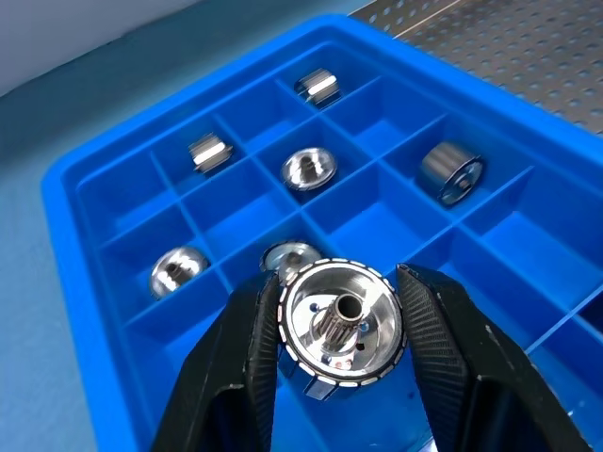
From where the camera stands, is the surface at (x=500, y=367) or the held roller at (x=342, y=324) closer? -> The surface at (x=500, y=367), I think.
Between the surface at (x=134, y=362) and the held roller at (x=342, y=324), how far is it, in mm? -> Straight line: 112mm.
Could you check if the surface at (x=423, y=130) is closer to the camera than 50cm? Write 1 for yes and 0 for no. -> 1
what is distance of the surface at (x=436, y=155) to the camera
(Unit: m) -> Depth: 0.20m.
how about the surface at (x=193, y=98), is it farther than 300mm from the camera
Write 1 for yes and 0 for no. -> 0
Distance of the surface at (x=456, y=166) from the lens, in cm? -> The surface at (x=456, y=166) sits about 19cm away.
